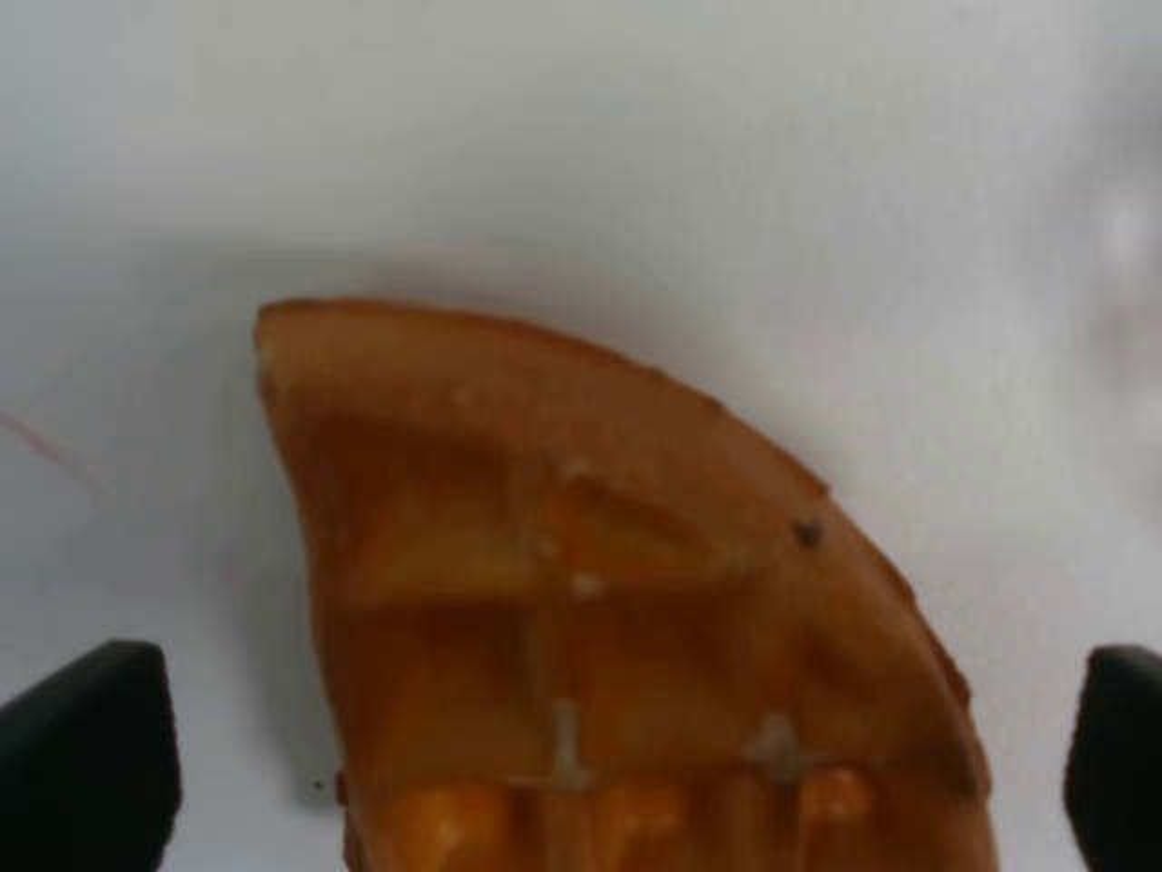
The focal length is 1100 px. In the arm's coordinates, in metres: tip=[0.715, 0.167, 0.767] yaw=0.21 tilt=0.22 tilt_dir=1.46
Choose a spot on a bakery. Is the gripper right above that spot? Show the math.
Bakery: at (600, 620)
Spot straight below the gripper: (621, 710)
Gap right in the image ≈ -0.003 m
Gap up in the image ≈ 0.014 m
Image right, in the arm's axes = (cos(yaw), sin(yaw)) = (cos(0.21), sin(0.21)) = (0.978, 0.208)
Image up, in the arm's axes = (-sin(yaw), cos(yaw)) = (-0.208, 0.978)
Move = gap right · image right + gap up · image up = -0.003 · (0.978, 0.208) + 0.014 · (-0.208, 0.978) = (-0.006, 0.013) m
Goal = tip + move = (0.715, 0.167) + (-0.006, 0.013) = (0.709, 0.180) m
Distance to move = √((-0.006)² + 0.013²) = 0.014 m
Lined up (within 0.02 m)? 0.014 < 0.02, so yes
